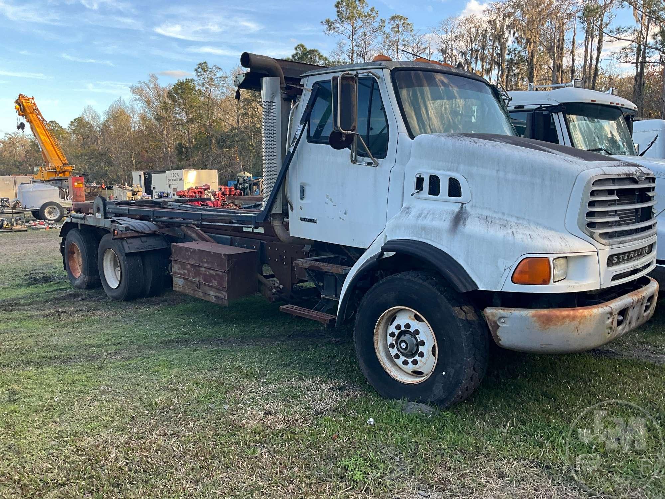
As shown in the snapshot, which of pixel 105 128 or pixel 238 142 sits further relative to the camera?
pixel 105 128

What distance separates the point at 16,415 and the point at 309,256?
9.60 ft

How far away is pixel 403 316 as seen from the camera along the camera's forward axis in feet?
13.3

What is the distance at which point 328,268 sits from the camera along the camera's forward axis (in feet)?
16.4

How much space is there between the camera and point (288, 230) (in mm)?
5648

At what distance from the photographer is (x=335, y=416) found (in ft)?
12.8

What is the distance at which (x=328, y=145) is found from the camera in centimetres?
490

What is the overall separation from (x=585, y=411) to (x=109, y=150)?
249 feet

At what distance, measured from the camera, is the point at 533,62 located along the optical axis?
39.3 m

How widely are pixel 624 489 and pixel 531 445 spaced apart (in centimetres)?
57

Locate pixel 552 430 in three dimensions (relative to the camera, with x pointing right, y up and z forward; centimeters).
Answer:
(151, -124, 356)

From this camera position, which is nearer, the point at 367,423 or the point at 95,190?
the point at 367,423

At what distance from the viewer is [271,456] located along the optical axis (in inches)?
134

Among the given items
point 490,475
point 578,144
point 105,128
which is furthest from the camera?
point 105,128

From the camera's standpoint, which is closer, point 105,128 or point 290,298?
point 290,298

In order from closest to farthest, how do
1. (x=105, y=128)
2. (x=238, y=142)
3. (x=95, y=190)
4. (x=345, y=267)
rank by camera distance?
(x=345, y=267) < (x=95, y=190) < (x=238, y=142) < (x=105, y=128)

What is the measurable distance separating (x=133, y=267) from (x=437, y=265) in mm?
5521

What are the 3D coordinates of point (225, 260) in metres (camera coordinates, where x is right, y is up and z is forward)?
(-1.22, -0.13, 5.91)

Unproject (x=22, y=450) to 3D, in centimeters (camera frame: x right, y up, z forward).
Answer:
(-207, -134, 348)

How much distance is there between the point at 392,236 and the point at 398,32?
39146 mm

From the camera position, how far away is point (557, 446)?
11.0 feet

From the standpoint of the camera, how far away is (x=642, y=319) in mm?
3949

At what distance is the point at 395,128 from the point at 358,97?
567 millimetres
